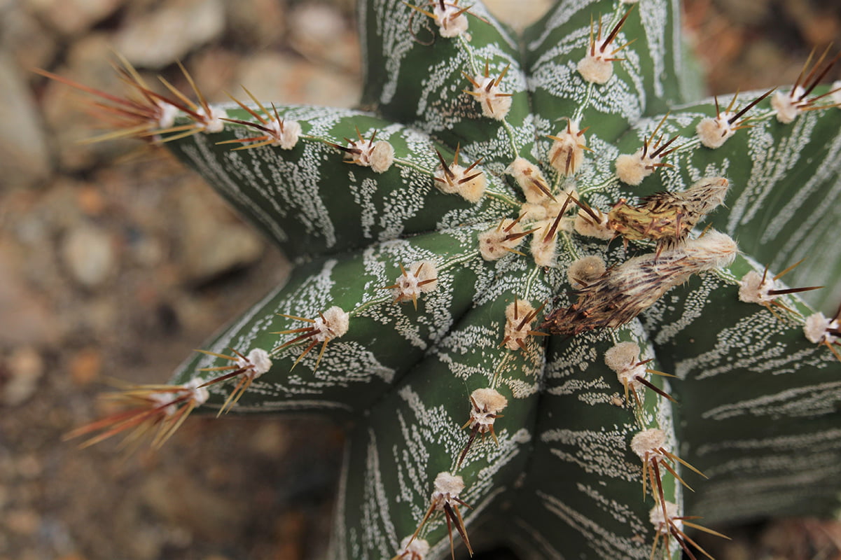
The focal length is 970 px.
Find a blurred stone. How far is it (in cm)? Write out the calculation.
Location: (79, 107)
Edges: (78, 169), (91, 34)
Span in pixels = sqrt((91 - 78)**2 + (169 - 34)**2) = 136 px
Physical span ~ 4.0 cm
Depth = focal length * physical span / span in pixels = 970 * 4.0 / 136 = 28.5 cm
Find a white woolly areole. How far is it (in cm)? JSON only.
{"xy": [568, 149], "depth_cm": 17.6}
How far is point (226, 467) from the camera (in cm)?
26.4
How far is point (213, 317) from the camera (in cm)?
27.7
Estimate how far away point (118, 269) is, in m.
0.28
